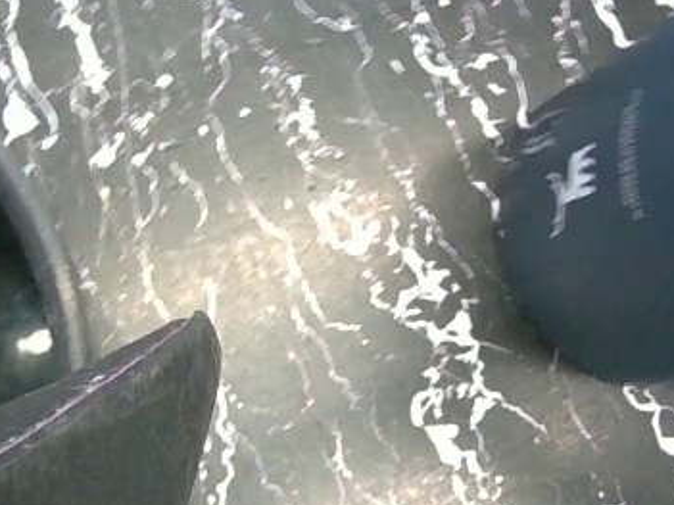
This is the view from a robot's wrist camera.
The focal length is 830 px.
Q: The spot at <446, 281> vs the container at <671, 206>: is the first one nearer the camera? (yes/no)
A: no
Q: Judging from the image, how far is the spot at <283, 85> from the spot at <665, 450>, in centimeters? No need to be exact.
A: approximately 35 cm
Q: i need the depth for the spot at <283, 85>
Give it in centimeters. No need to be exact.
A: approximately 52 cm
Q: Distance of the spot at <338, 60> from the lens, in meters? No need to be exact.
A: approximately 0.53 m
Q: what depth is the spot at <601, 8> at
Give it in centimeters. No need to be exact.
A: approximately 57 cm
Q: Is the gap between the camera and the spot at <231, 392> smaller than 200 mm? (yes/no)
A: no
